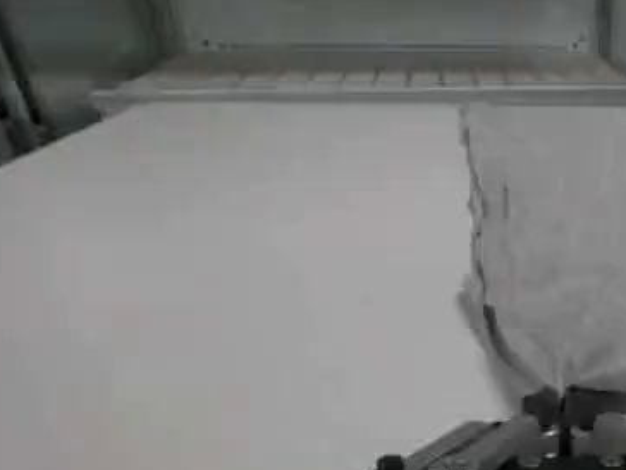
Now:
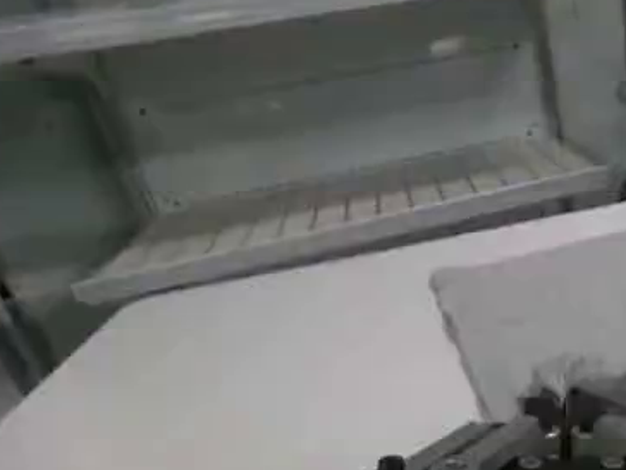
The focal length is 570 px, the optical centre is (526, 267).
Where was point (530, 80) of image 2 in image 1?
out of view
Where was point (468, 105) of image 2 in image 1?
[519, 2]
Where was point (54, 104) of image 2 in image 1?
out of view
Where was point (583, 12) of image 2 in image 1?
out of view
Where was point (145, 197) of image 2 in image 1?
[177, 27]
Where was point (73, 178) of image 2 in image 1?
out of view
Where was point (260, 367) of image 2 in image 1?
[262, 178]
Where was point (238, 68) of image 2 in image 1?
out of view
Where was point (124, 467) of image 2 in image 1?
[114, 230]
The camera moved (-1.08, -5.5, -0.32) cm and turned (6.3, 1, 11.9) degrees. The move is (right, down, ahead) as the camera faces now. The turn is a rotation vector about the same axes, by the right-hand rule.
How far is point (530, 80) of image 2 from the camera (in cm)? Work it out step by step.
Match in image 1: out of view, so can't triangulate
Depth ~ 133.8 cm
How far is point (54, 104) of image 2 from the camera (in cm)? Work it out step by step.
Match in image 1: out of view, so can't triangulate
Depth ~ 99.6 cm
